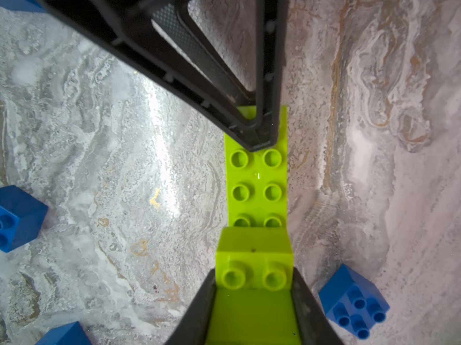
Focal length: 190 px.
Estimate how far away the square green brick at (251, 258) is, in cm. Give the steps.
Physical size ~ 3.1 cm
Opposite edges: (215, 258), (293, 259)
Size in the image = sqrt((293 - 215)**2 + (259 - 258)**2) = 78 px
Distance from the camera = focal length * physical size / size in the image = 190 * 3.1 / 78 = 7.6 cm
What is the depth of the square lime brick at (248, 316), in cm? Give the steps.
Physical size ~ 3.1 cm
Opposite edges: (211, 316), (295, 316)
Size in the image = 295 - 211 = 84 px
Distance from the camera = focal length * physical size / size in the image = 190 * 3.1 / 84 = 7.0 cm
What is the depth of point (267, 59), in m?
0.06
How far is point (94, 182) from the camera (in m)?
0.15
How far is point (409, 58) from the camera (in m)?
0.12
